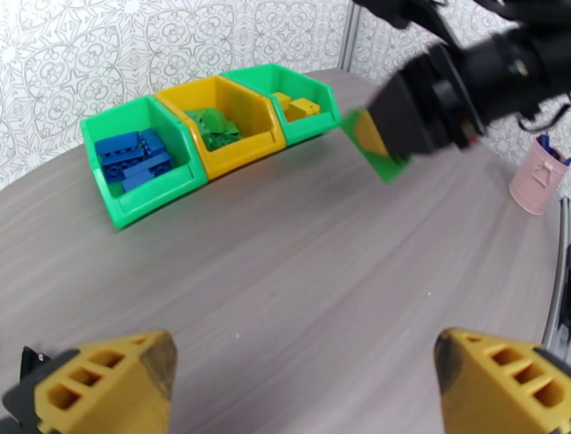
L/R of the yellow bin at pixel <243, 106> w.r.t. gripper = left
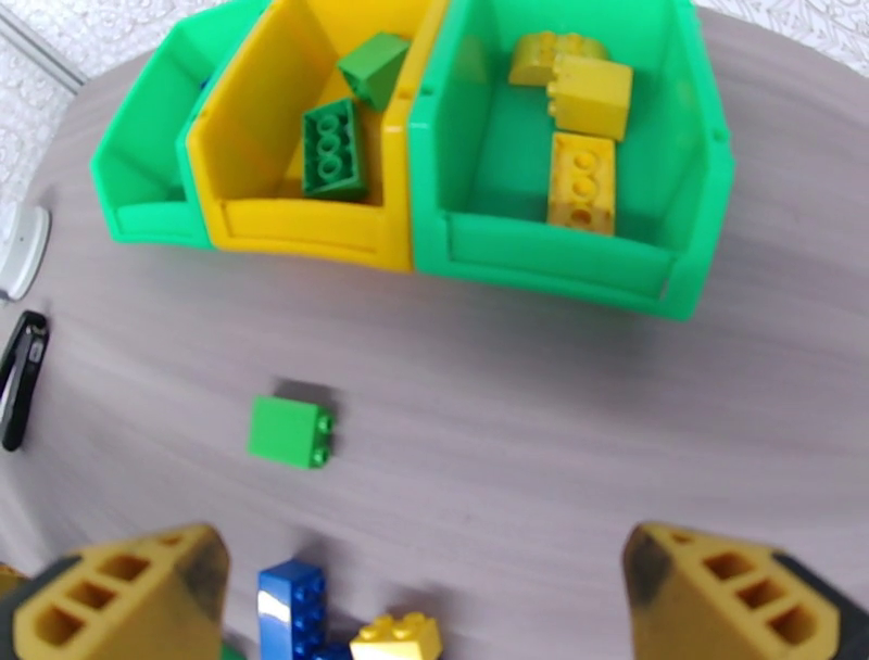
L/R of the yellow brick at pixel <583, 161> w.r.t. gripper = right
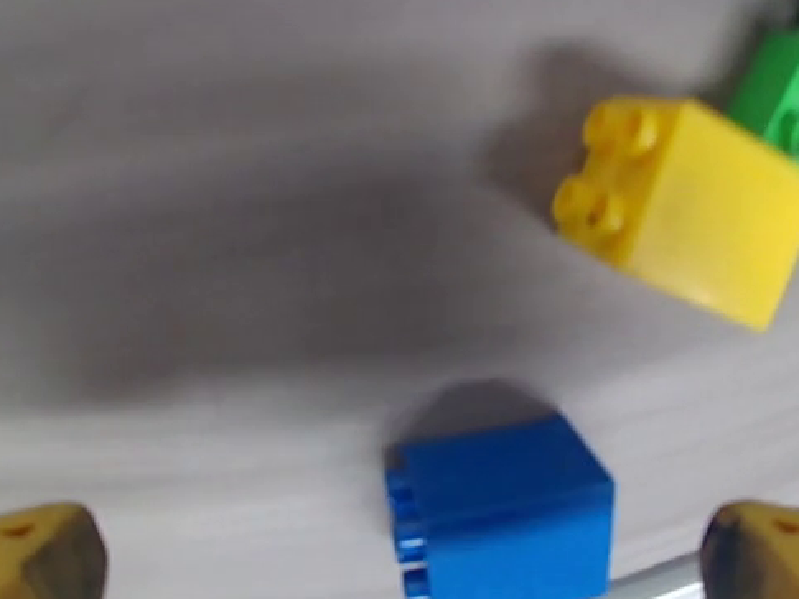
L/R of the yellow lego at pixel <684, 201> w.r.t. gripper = right
